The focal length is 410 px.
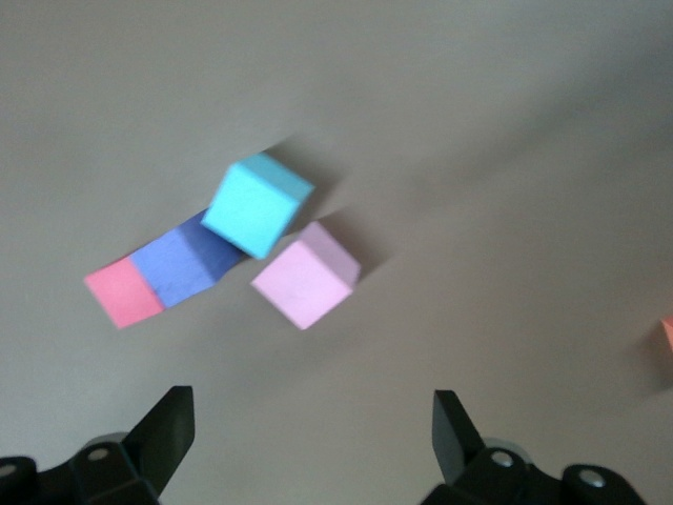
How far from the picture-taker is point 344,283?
1.119ft

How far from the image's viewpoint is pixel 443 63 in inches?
12.64

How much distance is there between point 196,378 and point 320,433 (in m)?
0.161

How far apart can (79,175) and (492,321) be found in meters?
0.435

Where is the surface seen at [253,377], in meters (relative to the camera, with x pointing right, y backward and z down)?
(-0.098, -0.465, 0.137)

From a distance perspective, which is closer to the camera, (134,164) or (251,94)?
(251,94)

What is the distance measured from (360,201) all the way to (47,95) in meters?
0.311

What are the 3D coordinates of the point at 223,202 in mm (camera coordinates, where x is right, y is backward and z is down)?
(-93, -327, -44)

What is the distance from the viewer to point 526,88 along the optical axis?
1.044 feet

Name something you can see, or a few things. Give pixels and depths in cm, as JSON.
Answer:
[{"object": "pink block", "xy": [306, 277], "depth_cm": 34.2}]

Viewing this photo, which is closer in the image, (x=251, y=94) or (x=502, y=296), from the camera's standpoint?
(x=251, y=94)

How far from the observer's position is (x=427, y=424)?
1.479 ft

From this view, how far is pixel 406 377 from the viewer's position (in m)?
0.433

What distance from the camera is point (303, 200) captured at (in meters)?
0.344

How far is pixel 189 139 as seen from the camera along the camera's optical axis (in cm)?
37.5

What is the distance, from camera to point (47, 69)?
372 millimetres

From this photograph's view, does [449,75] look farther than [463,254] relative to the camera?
No

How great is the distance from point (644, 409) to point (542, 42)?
0.362 meters
